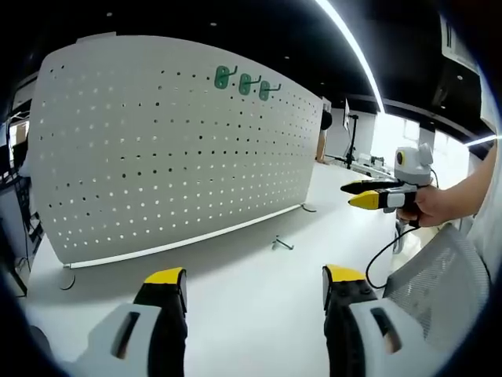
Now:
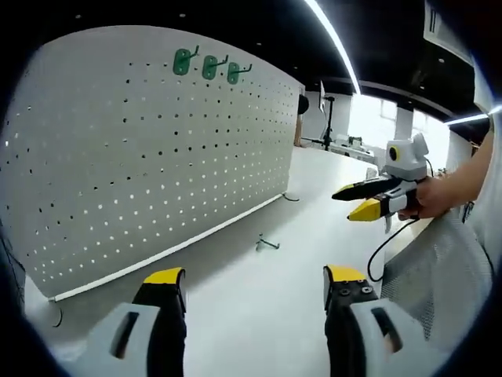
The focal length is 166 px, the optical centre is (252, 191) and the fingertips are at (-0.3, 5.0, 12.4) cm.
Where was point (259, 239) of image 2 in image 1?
[275, 239]
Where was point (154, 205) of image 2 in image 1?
[173, 198]
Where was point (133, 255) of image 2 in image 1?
[149, 240]
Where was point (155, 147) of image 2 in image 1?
[182, 147]
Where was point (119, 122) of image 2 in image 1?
[149, 122]
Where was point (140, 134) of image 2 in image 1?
[167, 135]
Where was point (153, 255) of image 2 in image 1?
[168, 244]
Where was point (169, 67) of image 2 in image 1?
[211, 81]
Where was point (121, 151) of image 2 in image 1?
[146, 147]
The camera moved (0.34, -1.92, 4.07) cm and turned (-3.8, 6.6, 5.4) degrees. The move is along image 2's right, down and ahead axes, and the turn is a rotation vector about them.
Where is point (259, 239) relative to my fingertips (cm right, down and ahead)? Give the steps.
In image 1: (275, 239)
Lens distortion: too large to triangulate
Depth by eye ≈ 32.8 cm
Right of the camera = (x − centre x) × depth ÷ focal length = (259 − 252) × 32.8 ÷ 166 = 1.4 cm
Down from the camera = (y − centre y) × depth ÷ focal length = (239 − 191) × 32.8 ÷ 166 = 9.5 cm
Offset = (right, down, depth) − fingertips = (1.4, 9.5, 32.8) − (-0.3, 5.0, 12.4) = (1.7, 4.5, 20.4) cm
Would the fingertips close on that exact spot? no
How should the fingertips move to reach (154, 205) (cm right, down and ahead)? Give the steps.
In image 1: (173, 198)
Lens distortion: too large to triangulate
Depth by eye ≈ 22.0 cm
Right of the camera ≈ -15.0 cm
Down from the camera ≈ 2.0 cm
Offset = (right, down, depth) − fingertips = (-15.0, 2.0, 22.0) − (-0.3, 5.0, 12.4) = (-14.7, -3.0, 9.6) cm
Would the fingertips close on that exact spot? no
